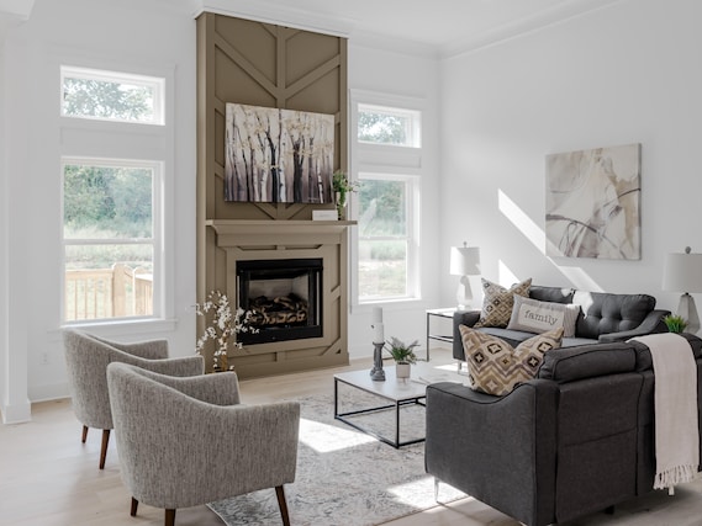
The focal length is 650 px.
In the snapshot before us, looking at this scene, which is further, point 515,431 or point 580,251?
point 580,251

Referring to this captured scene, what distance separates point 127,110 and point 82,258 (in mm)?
1356

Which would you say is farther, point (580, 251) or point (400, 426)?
point (580, 251)

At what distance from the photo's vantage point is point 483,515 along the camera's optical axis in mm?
3154

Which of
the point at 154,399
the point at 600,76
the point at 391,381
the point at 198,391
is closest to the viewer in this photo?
the point at 154,399

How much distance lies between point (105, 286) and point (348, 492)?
325cm

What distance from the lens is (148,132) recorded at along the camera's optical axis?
572cm

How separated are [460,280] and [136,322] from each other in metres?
3.31

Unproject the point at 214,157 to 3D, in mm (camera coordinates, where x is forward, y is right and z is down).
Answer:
(5886, -1243, -963)

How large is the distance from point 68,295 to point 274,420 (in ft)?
11.1

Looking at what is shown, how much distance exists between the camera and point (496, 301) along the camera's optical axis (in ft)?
19.6

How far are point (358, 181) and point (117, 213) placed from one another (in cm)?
252

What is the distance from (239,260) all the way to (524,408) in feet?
12.6

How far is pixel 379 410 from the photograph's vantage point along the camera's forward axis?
4.98 m

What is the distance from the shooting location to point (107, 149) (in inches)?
217

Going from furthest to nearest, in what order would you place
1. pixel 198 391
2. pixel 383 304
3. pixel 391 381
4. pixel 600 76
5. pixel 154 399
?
pixel 383 304, pixel 600 76, pixel 391 381, pixel 198 391, pixel 154 399

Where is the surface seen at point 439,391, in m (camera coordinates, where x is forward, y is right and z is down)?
(3.18, 0.44, 0.63)

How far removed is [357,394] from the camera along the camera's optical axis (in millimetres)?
5422

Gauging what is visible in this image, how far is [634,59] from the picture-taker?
18.0 feet

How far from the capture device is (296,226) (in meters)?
6.17

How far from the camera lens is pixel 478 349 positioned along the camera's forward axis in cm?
309

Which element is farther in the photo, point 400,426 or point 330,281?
point 330,281

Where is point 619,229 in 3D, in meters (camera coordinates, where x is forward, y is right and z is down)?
(5.58, 2.32, -0.29)
